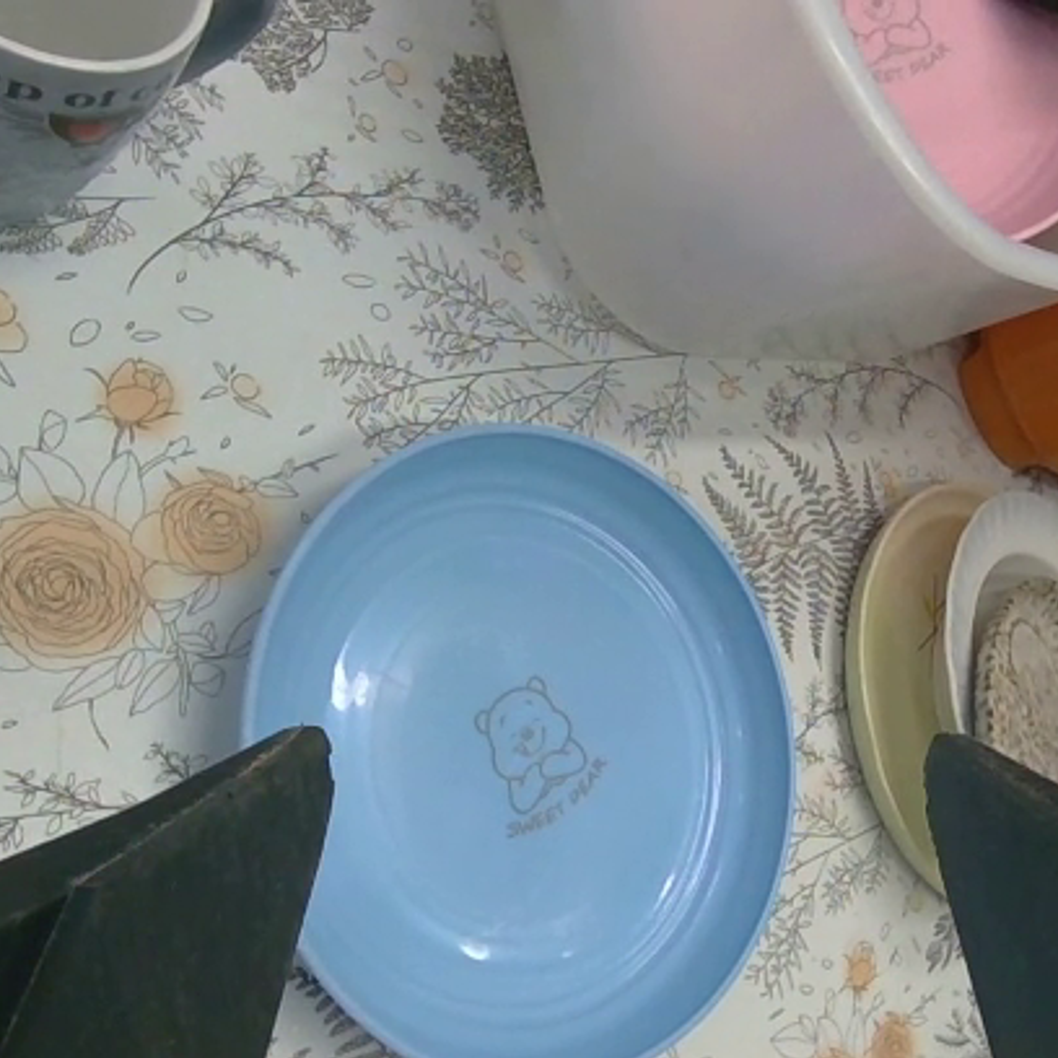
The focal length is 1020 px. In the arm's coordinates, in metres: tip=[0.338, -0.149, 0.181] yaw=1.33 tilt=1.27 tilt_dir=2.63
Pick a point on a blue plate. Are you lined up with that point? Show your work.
Blue plate: at (527, 646)
Going straight down, the gripper lands at: (231, 832)
Gap right in the image ≈ 0.085 m
Gap up in the image ≈ 0.065 m
Image right, in the arm's axes = (cos(yaw), sin(yaw)) = (cos(1.33), sin(1.33)) = (0.238, 0.971)
Image up, in the arm's axes = (-sin(yaw), cos(yaw)) = (-0.971, 0.238)
Move = gap right * image right + gap up * image up = 0.085 * (0.238, 0.971) + 0.065 * (-0.971, 0.238) = (-0.043, 0.098) m
Target = tip + move = (0.338, -0.149) + (-0.043, 0.098) = (0.295, -0.051) m
Distance to move = sqrt((-0.043)^2 + 0.098^2) = 0.107 m
Lined up (within 0.02 m)? 0.107 >= 0.02, so no
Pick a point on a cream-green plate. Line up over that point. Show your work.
Cream-green plate: at (895, 621)
Going straight down, the gripper lands at: (231, 832)
Gap right in the image ≈ 0.278 m
Gap up in the image ≈ 0.110 m
Image right, in the arm's axes = (cos(yaw), sin(yaw)) = (cos(1.33), sin(1.33)) = (0.238, 0.971)
Image up, in the arm's axes = (-sin(yaw), cos(yaw)) = (-0.971, 0.238)
Move = gap right * image right + gap up * image up = 0.278 * (0.238, 0.971) + 0.110 * (-0.971, 0.238) = (-0.041, 0.296) m
Target = tip + move = (0.338, -0.149) + (-0.041, 0.296) = (0.297, 0.147) m
Distance to move = sqrt((-0.041)^2 + 0.296^2) = 0.299 m
Lined up before moving (within 0.02 m)? 0.299 >= 0.02, so no
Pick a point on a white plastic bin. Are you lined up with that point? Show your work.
White plastic bin: at (745, 206)
Going straight down, the gripper lands at: (231, 832)
Gap right in the image ≈ 0.096 m
Gap up in the image ≈ 0.185 m
Image right, in the arm's axes = (cos(yaw), sin(yaw)) = (cos(1.33), sin(1.33)) = (0.238, 0.971)
Image up, in the arm's axes = (-sin(yaw), cos(yaw)) = (-0.971, 0.238)
Move = gap right * image right + gap up * image up = 0.096 * (0.238, 0.971) + 0.185 * (-0.971, 0.238) = (-0.157, 0.137) m
Target = tip + move = (0.338, -0.149) + (-0.157, 0.137) = (0.181, -0.012) m
Distance to move = sqrt((-0.157)^2 + 0.137^2) = 0.208 m
Lined up (within 0.02 m)? 0.208 >= 0.02, so no
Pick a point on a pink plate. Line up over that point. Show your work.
Pink plate: at (1015, 97)
Going straight down, the gripper lands at: (231, 832)
Gap right in the image ≈ 0.216 m
Gap up in the image ≈ 0.282 m
Image right, in the arm's axes = (cos(yaw), sin(yaw)) = (cos(1.33), sin(1.33)) = (0.238, 0.971)
Image up, in the arm's axes = (-sin(yaw), cos(yaw)) = (-0.971, 0.238)
Move = gap right * image right + gap up * image up = 0.216 * (0.238, 0.971) + 0.282 * (-0.971, 0.238) = (-0.222, 0.277) m
Target = tip + move = (0.338, -0.149) + (-0.222, 0.277) = (0.116, 0.128) m
Distance to move = sqrt((-0.222)^2 + 0.277^2) = 0.355 m
Lined up before moving (within 0.02 m)? 0.355 >= 0.02, so no
